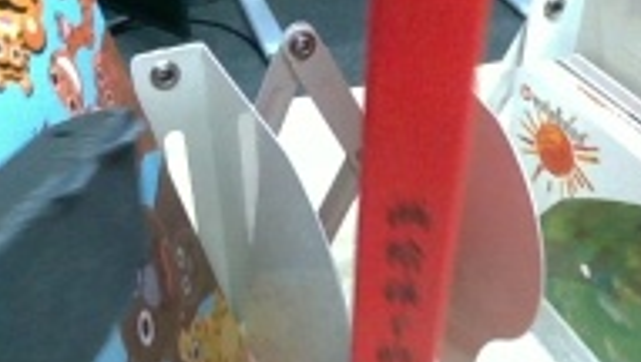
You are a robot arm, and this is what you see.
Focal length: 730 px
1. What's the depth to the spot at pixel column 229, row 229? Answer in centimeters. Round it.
roughly 27 centimeters
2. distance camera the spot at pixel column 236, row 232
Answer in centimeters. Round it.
roughly 26 centimeters
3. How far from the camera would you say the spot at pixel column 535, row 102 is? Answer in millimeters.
roughly 276 millimeters
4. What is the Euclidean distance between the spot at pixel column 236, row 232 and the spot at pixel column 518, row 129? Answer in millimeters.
roughly 121 millimeters
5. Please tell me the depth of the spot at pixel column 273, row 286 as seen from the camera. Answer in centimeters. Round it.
roughly 25 centimeters
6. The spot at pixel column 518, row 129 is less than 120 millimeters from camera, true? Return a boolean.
false
